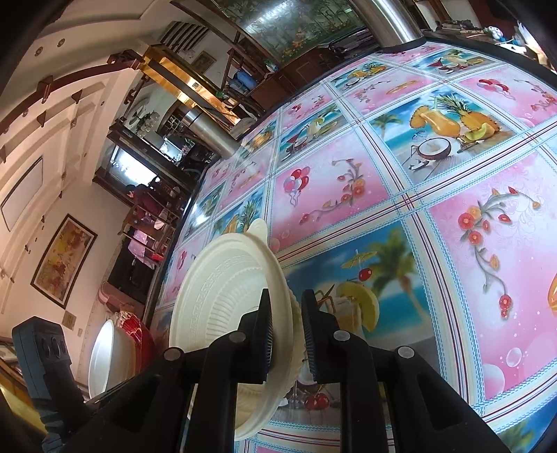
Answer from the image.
> Please tell me the depth of the point at column 158, row 233 as seen from the camera. Answer in centimetres. Return JSON.
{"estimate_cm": 226.9}
> Depth reading at the point at column 196, row 196? Answer in centimetres. Return JSON.
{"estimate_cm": 60.6}
> What's the camera depth reading for the point at column 244, row 154? Answer in centimetres. Return JSON.
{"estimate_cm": 49.1}
